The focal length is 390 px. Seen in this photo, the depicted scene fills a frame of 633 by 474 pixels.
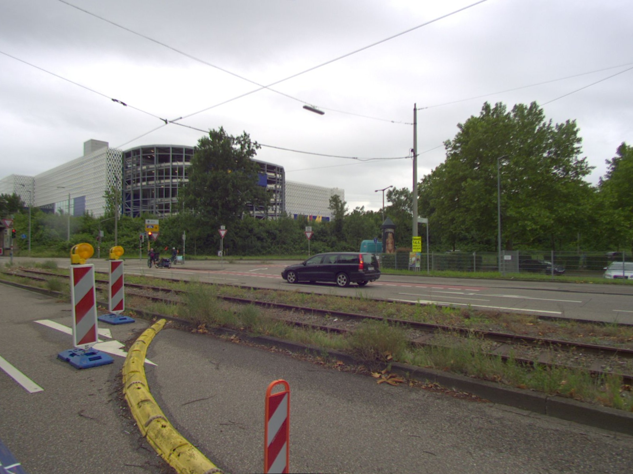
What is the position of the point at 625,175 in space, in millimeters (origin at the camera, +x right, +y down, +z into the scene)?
(30792, -5932, 41360)

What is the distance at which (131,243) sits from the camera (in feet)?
206

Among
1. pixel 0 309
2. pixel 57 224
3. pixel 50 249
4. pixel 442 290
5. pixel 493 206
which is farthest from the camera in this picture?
pixel 57 224

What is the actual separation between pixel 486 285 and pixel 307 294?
30.3ft

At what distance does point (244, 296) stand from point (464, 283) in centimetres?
1111

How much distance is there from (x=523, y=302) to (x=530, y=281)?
25.3 ft

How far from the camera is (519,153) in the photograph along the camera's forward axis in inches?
1429

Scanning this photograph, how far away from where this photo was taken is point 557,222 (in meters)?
37.2

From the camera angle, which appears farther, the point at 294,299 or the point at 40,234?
the point at 40,234

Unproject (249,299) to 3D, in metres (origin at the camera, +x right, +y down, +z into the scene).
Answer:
(-2.11, 1.92, 12.29)

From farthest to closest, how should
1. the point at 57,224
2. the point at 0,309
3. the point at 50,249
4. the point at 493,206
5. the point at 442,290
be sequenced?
the point at 57,224, the point at 50,249, the point at 493,206, the point at 442,290, the point at 0,309

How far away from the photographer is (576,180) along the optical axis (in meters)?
37.5

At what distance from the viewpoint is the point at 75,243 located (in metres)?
59.0

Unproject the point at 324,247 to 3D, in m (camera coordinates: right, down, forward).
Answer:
(1.32, 1.87, 73.96)

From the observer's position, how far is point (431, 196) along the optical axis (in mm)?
46817

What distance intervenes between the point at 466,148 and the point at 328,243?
1616 inches

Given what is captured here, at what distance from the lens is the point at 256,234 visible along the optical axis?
7198 centimetres

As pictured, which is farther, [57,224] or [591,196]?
[57,224]

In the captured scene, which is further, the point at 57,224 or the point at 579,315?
the point at 57,224

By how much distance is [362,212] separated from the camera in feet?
228

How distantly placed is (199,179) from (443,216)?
4156 cm

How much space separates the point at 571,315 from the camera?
9843 millimetres

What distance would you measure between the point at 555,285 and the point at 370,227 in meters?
51.7
